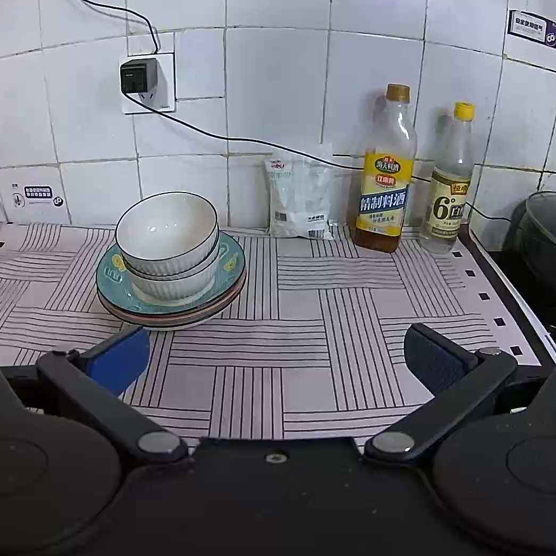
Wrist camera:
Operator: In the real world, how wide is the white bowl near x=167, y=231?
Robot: That'd be about 11.9 centimetres.
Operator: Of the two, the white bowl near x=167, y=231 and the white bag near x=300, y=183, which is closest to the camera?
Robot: Going with the white bowl.
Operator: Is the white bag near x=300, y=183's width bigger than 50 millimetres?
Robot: yes
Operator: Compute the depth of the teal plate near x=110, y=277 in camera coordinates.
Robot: Around 50.4 centimetres.
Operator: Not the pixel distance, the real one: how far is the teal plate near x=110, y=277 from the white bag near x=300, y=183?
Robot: Approximately 31.5 centimetres.
